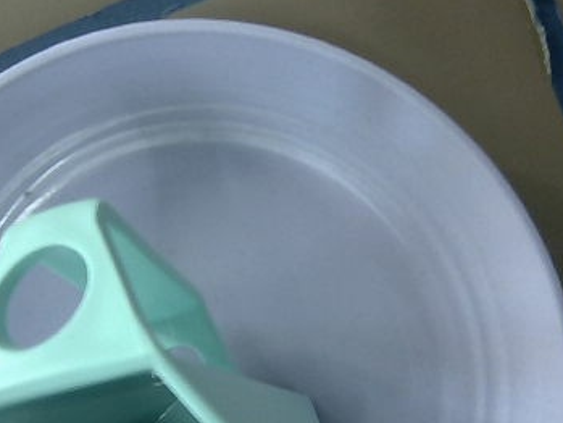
Operator: Is the camera more than 5 in away from the spot at pixel (270, 54)?
a: No b: Yes
Robot: b
Operator: Is the camera more than 20 in away from the spot at pixel (208, 314)?
a: Yes b: No
Robot: b
Operator: Is the camera more than 9 in away from the spot at pixel (52, 376)?
a: Yes b: No
Robot: b
Operator: Is the camera more than 5 in away from the spot at pixel (462, 272)?
a: No b: Yes
Robot: b
Operator: Is the camera more than 10 in away from the spot at pixel (437, 305)?
a: No b: Yes
Robot: a
